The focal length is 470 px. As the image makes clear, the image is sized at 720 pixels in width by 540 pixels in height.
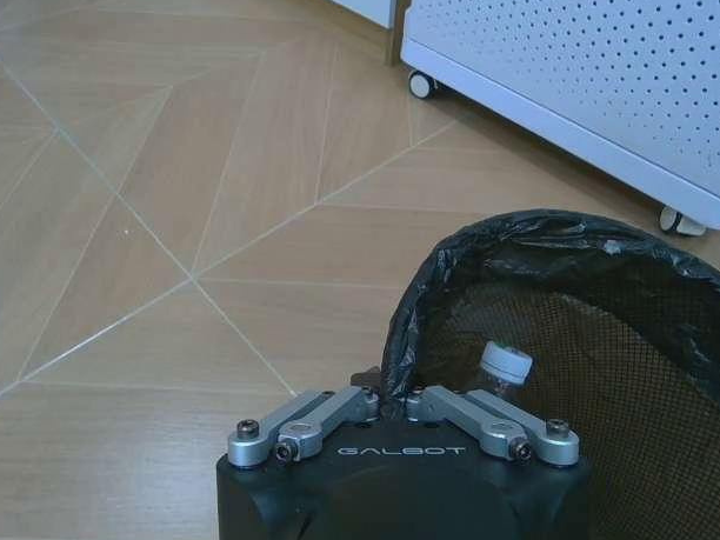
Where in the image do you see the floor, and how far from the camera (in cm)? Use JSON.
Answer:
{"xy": [162, 221], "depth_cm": 62.1}

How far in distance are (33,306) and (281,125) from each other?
0.443 m

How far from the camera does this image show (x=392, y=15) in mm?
816

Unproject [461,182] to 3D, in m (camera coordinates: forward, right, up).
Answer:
(0.695, 0.153, 0.130)

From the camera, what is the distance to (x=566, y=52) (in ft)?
1.936

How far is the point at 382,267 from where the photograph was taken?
1.929 ft

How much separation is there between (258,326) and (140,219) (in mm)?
244

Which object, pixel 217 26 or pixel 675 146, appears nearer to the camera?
pixel 675 146

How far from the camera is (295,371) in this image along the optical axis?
19.37 inches

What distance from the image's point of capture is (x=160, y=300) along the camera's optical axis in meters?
0.542

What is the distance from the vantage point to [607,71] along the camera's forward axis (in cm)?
56.4

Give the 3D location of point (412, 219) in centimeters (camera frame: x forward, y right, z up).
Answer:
(64.3, 7.3, 7.0)

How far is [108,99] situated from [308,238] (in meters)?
0.478

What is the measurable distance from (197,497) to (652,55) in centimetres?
66.3

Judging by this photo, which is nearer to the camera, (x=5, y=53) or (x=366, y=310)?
(x=366, y=310)

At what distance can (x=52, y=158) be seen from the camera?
0.695 meters

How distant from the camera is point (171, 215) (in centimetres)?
62.8

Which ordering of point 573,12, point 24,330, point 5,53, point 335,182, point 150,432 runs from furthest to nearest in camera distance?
1. point 5,53
2. point 335,182
3. point 573,12
4. point 24,330
5. point 150,432
